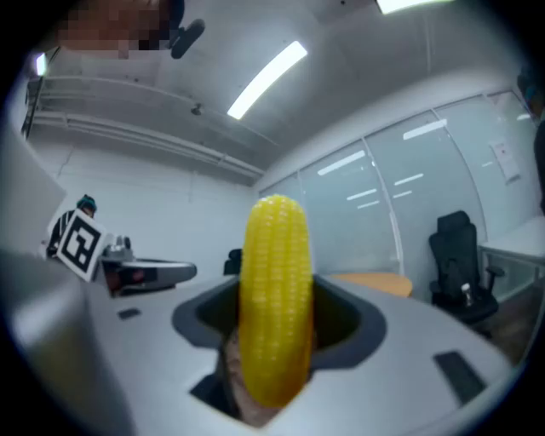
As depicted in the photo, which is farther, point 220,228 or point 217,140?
point 217,140

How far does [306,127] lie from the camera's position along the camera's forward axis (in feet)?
7.028

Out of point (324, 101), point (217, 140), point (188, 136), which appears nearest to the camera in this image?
point (324, 101)

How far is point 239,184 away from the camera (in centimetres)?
292.7

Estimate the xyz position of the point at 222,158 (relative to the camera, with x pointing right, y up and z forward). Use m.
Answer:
(-0.938, 0.992, 2.109)

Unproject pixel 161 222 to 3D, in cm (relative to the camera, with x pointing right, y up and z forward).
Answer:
(-183.0, -14.0, 167.3)

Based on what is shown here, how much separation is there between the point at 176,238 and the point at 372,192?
9.439 ft

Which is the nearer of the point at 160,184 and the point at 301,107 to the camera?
the point at 160,184

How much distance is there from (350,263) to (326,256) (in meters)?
0.328

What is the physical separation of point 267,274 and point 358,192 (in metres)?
1.732

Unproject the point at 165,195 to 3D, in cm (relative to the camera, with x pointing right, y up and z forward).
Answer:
(-188.1, 32.0, 181.0)

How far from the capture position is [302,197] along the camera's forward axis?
204.3 centimetres

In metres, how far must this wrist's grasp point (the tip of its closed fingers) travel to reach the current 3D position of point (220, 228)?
2.447

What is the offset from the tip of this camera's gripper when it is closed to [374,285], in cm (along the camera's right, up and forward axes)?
(78.0, -50.6, 67.0)

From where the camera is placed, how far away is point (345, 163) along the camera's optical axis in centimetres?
158.6

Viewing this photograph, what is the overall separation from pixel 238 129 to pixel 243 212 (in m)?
1.892

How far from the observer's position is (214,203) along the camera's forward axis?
2382 mm

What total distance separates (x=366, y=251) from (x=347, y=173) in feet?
3.383

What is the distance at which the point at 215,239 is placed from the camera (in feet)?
7.172

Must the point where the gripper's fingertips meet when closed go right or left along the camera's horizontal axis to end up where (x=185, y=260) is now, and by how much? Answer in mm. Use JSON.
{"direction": "left", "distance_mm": 1440}

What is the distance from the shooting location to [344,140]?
1617 mm

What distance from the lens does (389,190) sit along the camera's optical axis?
1162 mm

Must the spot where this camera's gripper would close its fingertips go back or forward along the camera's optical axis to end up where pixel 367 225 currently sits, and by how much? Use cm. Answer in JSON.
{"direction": "forward", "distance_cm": 121.1}

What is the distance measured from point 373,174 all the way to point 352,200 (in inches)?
16.14

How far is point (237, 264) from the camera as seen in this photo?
1935 millimetres

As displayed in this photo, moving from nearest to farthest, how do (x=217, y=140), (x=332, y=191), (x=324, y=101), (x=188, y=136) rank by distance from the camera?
(x=332, y=191)
(x=324, y=101)
(x=188, y=136)
(x=217, y=140)
